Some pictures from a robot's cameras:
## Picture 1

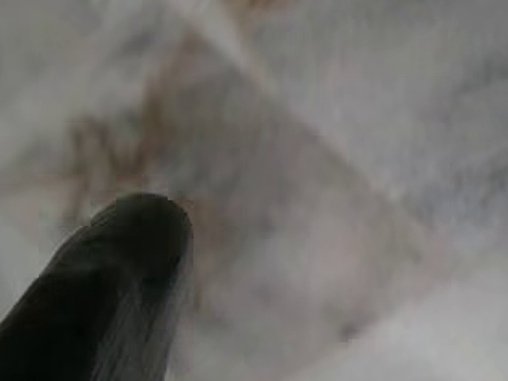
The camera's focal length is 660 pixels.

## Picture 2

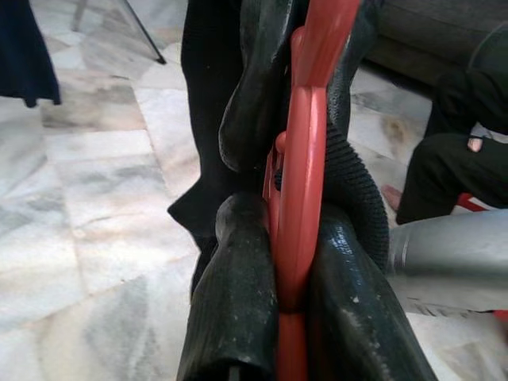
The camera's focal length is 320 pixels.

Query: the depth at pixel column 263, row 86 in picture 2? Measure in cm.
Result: 8.5 cm
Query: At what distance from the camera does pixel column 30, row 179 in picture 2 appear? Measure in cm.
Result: 92.9 cm
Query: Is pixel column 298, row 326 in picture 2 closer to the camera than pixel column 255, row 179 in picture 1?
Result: Yes
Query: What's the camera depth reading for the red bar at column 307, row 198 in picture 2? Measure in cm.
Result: 6.1 cm
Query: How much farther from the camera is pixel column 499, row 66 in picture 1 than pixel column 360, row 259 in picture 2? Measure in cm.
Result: 52.0 cm
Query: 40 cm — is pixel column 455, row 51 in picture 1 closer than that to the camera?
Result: No
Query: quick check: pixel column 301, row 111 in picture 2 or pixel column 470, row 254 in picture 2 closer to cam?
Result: Pixel column 301, row 111 in picture 2
